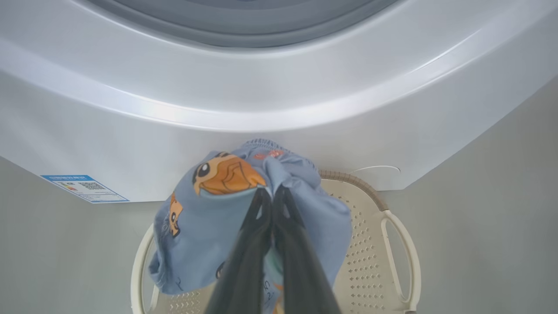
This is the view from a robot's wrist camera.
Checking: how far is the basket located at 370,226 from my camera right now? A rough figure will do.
Depth: 27 cm.
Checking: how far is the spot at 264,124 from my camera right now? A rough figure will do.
Depth: 19 cm.
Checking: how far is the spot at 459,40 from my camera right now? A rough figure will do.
Depth: 14 cm.
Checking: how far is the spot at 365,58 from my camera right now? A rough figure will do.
Depth: 16 cm.
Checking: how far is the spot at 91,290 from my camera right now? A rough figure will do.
Depth: 29 cm.
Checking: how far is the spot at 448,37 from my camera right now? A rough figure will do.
Depth: 14 cm.
